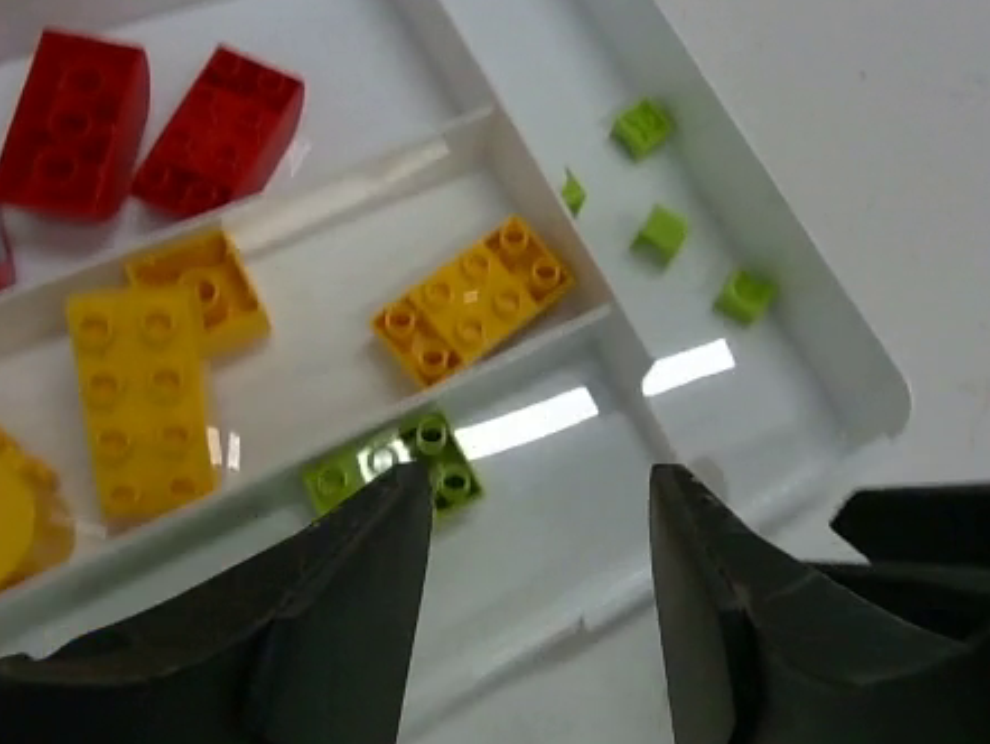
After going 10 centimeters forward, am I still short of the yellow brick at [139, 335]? nope
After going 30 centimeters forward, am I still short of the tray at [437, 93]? nope
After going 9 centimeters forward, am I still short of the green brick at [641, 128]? yep
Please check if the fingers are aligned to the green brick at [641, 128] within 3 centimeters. nope
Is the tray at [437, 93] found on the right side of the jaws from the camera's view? nope
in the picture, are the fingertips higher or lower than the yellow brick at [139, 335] lower
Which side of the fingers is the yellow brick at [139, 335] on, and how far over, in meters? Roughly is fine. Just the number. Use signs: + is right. -0.12
